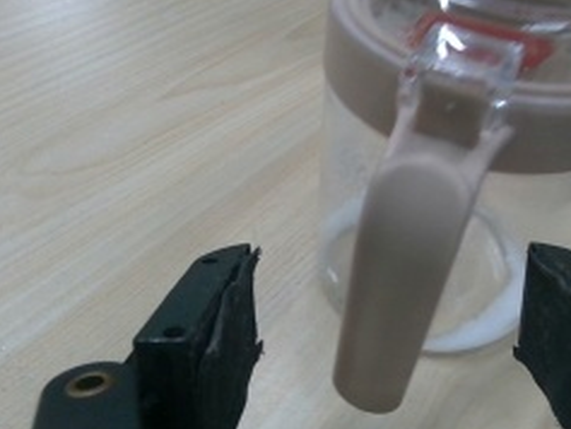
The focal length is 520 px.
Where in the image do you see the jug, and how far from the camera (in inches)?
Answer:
x=511, y=109, 3.7 inches
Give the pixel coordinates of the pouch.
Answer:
Not in frame
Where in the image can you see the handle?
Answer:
x=405, y=271
